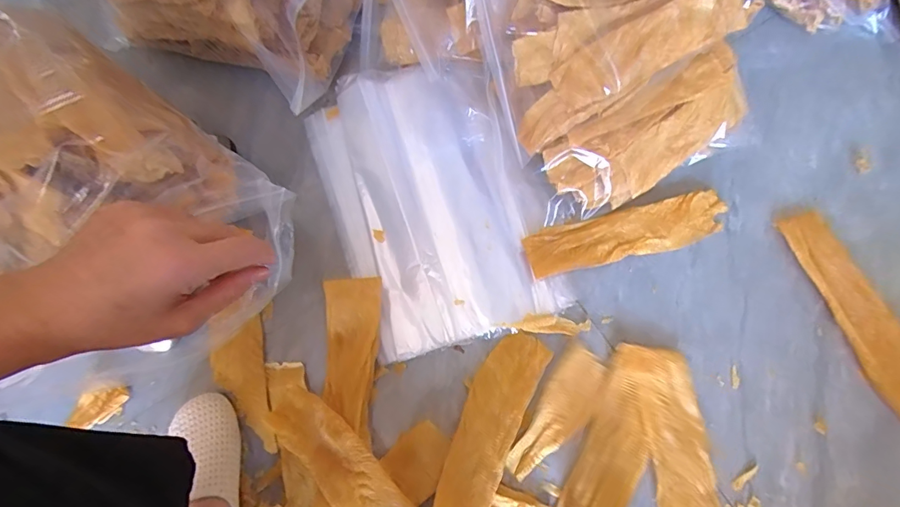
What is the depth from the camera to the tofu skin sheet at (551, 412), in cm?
59.3
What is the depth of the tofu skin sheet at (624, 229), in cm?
65.6
